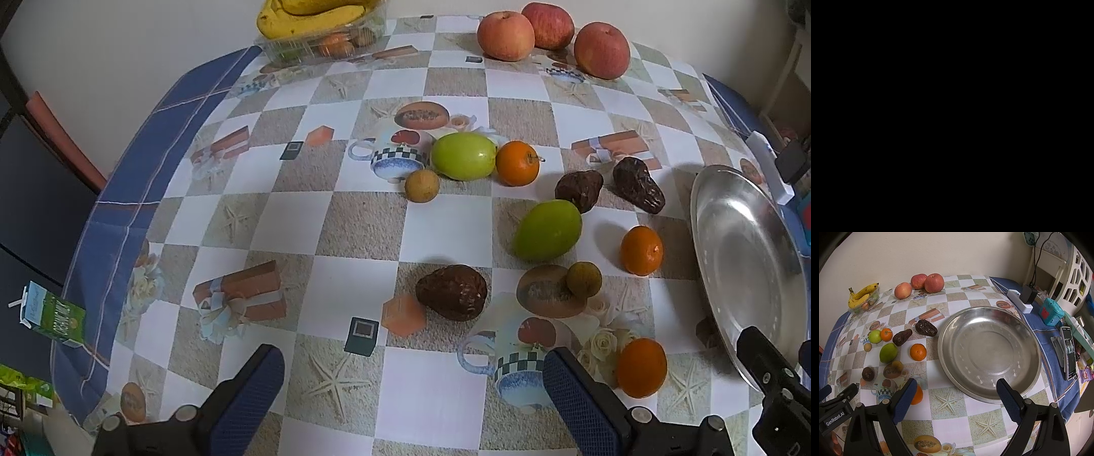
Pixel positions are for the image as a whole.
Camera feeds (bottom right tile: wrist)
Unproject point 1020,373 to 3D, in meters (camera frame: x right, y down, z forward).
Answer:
(0.142, 0.050, 0.196)

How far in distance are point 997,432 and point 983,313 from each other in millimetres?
273

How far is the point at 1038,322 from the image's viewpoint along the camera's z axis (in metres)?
0.271

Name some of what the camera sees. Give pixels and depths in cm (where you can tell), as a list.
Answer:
- phone (1069, 352)
- teal toy box (1051, 313)
- empty steel plate (991, 352): 22.5 cm

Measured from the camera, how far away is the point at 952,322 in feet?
0.762

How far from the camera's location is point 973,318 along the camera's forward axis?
0.259 meters

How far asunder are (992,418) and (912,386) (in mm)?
157

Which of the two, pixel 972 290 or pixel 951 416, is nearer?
pixel 951 416

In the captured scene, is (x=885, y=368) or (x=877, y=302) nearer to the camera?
(x=885, y=368)

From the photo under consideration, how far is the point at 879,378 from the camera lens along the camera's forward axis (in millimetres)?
195

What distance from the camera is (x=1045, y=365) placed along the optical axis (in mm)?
198

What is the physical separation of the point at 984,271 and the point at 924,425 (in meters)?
0.634

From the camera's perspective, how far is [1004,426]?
0.480 ft

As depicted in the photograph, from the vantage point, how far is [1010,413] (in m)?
0.070

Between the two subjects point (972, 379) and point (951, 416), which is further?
point (972, 379)

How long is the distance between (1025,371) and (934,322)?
253 mm

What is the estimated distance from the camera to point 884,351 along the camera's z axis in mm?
195

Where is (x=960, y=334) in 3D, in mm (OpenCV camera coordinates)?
(10, -38, 246)
